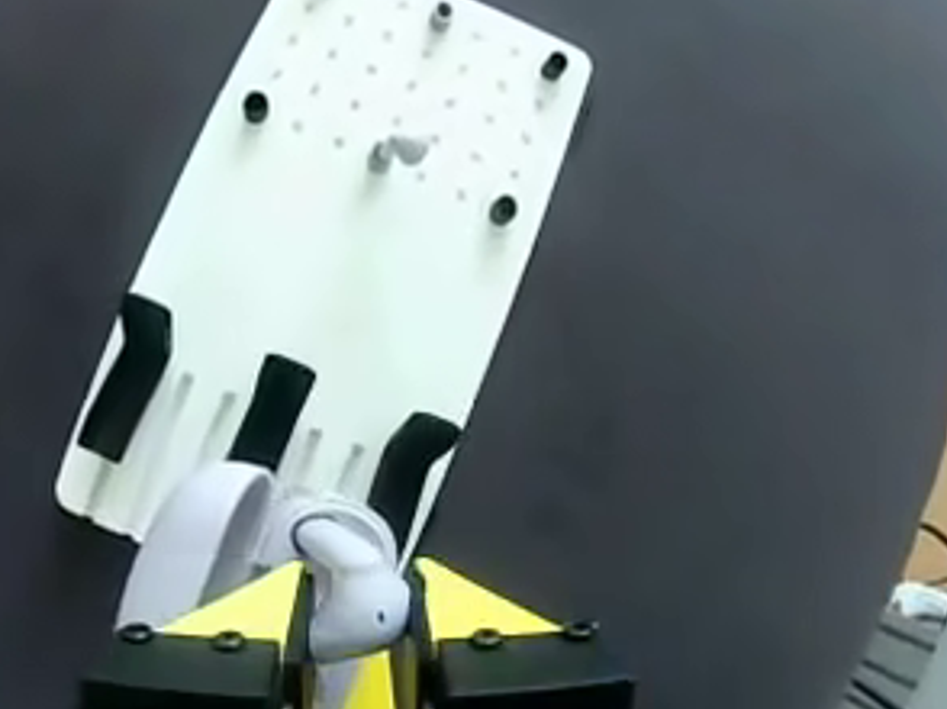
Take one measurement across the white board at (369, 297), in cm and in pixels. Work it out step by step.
Physical size ≈ 15.8 cm
Endpoints: (167, 212), (491, 348)
Size in the image = √((491 - 167)² + (348 - 212)²) = 351 px
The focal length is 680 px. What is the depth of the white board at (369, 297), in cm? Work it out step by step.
Depth = focal length · physical size / size in the image = 680 · 15.8 / 351 = 30.6 cm
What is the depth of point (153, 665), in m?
0.08
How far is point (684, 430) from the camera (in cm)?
31.7
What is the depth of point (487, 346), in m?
0.30
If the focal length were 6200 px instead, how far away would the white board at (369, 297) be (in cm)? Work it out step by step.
Depth = focal length · physical size / size in the image = 6200 · 15.8 / 351 = 279.1 cm
